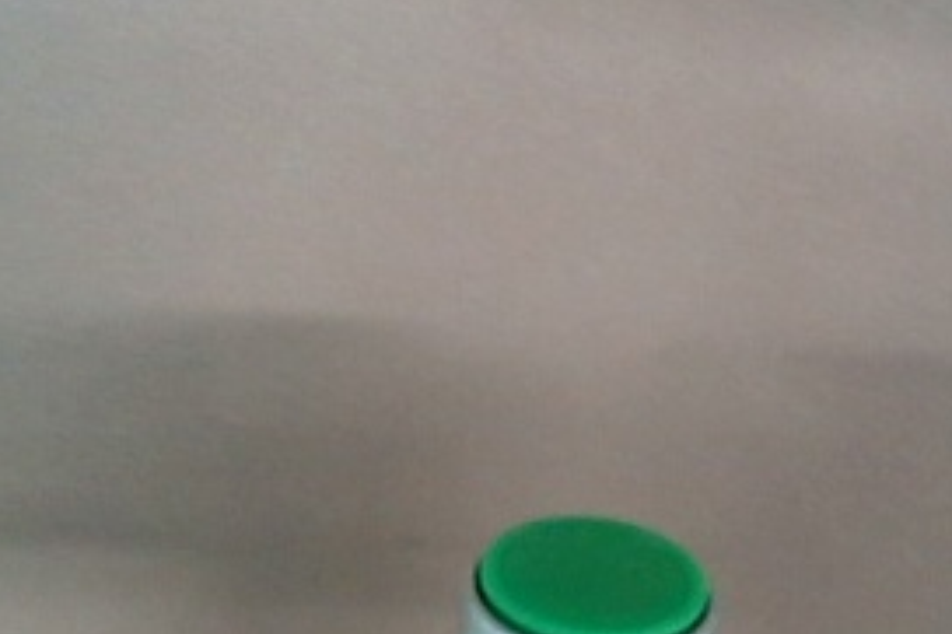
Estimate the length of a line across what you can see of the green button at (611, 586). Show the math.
Actual span ≈ 2.4 cm
Edge pixels: (477, 575), (707, 595)
Apparent span = √((707 − 477)² + (595 − 575)²) = 231 px
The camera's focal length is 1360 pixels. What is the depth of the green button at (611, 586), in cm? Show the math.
Distance = focal length × actual span / apparent span = 1360 × 2.4 / 231 = 14.1 cm
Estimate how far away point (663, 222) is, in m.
0.218
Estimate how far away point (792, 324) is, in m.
0.225
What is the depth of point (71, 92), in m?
0.206
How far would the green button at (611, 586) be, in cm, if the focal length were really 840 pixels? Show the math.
Distance = focal length × actual span / apparent span = 840 × 2.4 / 231 = 8.7 cm
